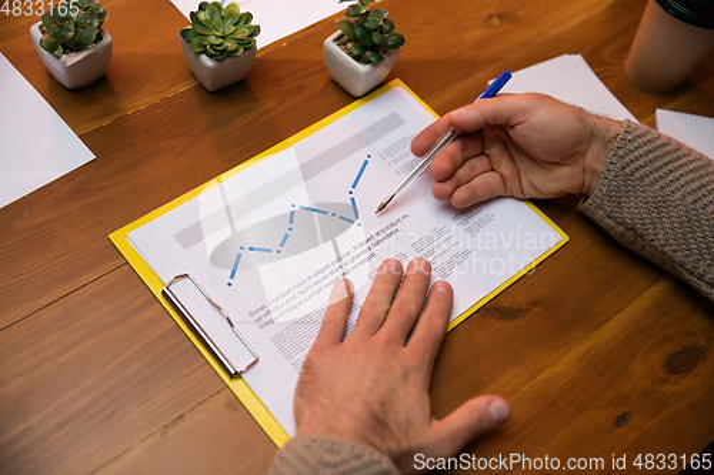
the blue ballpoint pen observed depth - 56.7 centimeters
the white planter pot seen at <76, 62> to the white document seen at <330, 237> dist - 25.6 centimeters
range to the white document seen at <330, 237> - 53.3 centimeters
